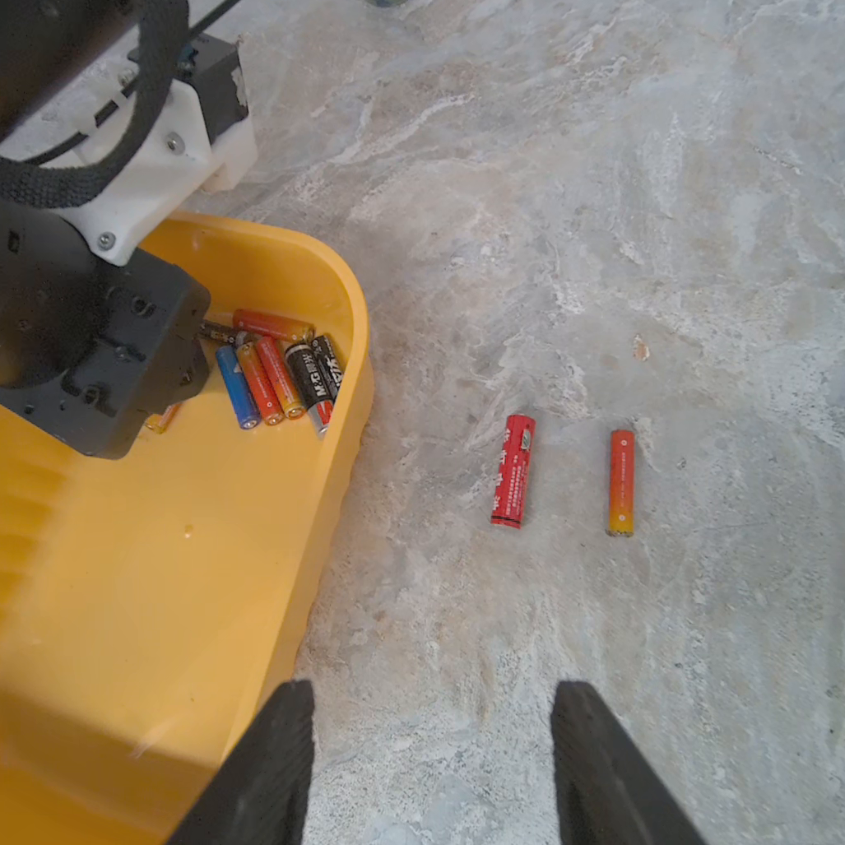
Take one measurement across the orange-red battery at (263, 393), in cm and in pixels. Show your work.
Actual size ≈ 4.4 cm
Edge pixels: (242, 345), (276, 423)
Size in the image = sqrt((276 - 242)^2 + (423 - 345)^2) = 85 px
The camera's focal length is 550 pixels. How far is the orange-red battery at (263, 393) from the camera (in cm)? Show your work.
Depth = focal length * actual size / size in the image = 550 * 4.4 / 85 = 28.5 cm
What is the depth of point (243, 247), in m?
0.26
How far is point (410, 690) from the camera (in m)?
0.24
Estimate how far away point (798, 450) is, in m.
0.25
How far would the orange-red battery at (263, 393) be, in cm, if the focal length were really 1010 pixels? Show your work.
Depth = focal length * actual size / size in the image = 1010 * 4.4 / 85 = 52.3 cm
